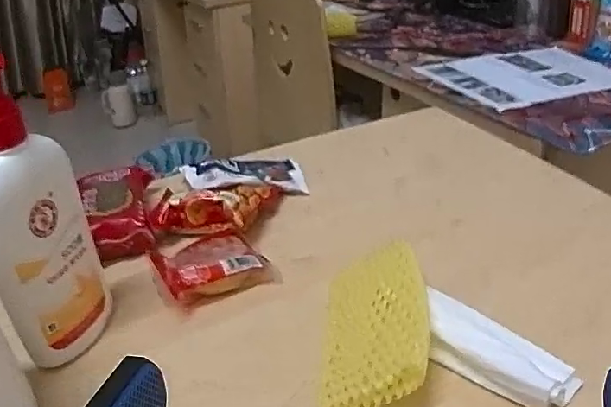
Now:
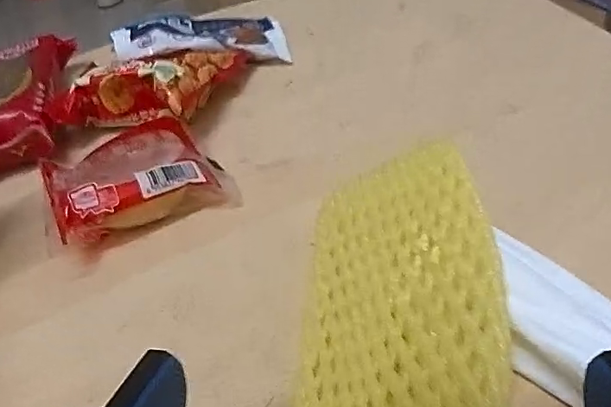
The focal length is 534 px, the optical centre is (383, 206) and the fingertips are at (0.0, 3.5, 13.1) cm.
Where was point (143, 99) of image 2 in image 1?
[213, 216]
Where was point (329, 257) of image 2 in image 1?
[337, 307]
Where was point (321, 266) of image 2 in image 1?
[332, 313]
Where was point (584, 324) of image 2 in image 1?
[482, 335]
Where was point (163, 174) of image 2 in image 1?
[236, 262]
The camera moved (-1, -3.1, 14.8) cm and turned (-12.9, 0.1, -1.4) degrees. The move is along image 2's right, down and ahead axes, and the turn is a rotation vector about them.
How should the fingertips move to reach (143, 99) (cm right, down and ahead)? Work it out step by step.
Match in image 1: (213, 216)
Lens distortion: too large to triangulate
Estimated depth ≈ 25.0 cm
Right of the camera ≈ -12.4 cm
Down from the camera ≈ -5.5 cm
Offset = (right, down, depth) − fingertips = (-12.4, -5.5, 25.0) − (0.0, 3.5, 13.1) = (-12.4, -9.0, 11.9) cm
Between the fingers? no
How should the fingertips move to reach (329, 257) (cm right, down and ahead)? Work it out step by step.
Match in image 1: (337, 307)
Lens distortion: small
Without the rotation = (337, 307) rotated by (12.9, -0.1, 1.4) degrees = (336, 184)
Shift in y = 184 − 257 = -73 px
Pixels from centre = 184 − 206 = -22 px
Depth = (focal length × move down − pixels from centre × move ahead) ÷ shift = (534 × (-3.1) − (-22) × 14.8) ÷ (-73) = (-1655.4 − (-325.6)) ÷ (-73) = -1329.8 ÷ (-73) = 18.2 cm
Right of the camera = (x − centre x) × depth ÷ focal length = (329 − 383) × 18.2 ÷ 534 = -1.8 cm
Down from the camera = (y − centre y) × depth ÷ focal length = (257 − 206) × 18.2 ÷ 534 = 1.7 cm
Offset = (right, down, depth) − fingertips = (-1.8, 1.7, 18.2) − (0.0, 3.5, 13.1) = (-1.8, -1.8, 5.1) cm
Between the fingers? no
